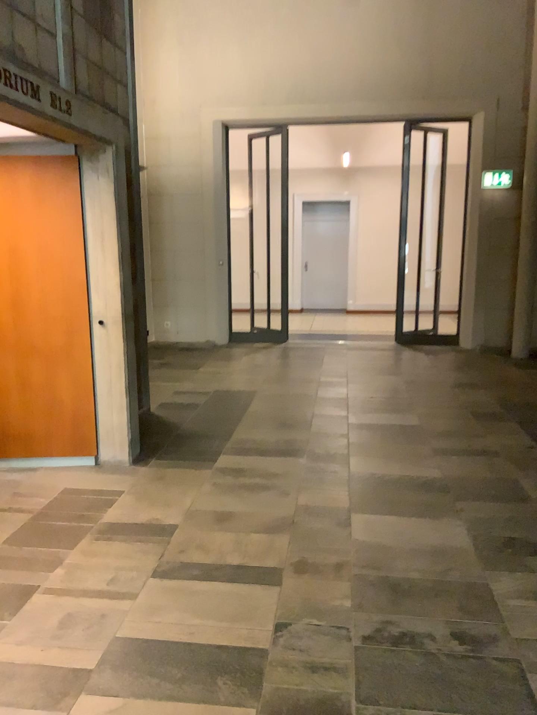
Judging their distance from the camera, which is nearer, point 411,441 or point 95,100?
point 95,100

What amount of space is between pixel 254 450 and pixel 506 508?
1.72 metres

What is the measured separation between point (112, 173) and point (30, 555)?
2.26 meters

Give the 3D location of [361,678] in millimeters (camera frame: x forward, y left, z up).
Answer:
(2033, -319, -1124)

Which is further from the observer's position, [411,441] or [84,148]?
[411,441]

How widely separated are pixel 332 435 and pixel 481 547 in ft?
5.74

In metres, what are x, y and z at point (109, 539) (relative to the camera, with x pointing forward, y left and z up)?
(3.00, 0.80, -0.95)

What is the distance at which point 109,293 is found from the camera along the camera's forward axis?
3826 millimetres

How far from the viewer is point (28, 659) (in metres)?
2.15

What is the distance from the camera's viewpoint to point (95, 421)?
4016 millimetres

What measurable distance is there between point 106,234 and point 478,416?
324 centimetres

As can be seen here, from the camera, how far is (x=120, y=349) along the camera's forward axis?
392cm

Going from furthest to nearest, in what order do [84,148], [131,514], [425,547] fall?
[84,148]
[131,514]
[425,547]

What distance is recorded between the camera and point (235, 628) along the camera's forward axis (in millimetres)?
2289

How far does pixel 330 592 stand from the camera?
252 centimetres

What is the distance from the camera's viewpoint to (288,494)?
351 centimetres

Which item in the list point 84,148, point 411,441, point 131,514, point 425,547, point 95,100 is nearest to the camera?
point 425,547

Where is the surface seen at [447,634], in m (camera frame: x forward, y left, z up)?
(2.25, -0.68, -1.07)

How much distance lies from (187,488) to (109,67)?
3108mm

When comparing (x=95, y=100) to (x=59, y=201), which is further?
(x=95, y=100)

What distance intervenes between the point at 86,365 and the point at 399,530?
2234mm

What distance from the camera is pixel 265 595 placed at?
2508mm

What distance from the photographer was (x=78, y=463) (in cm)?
400
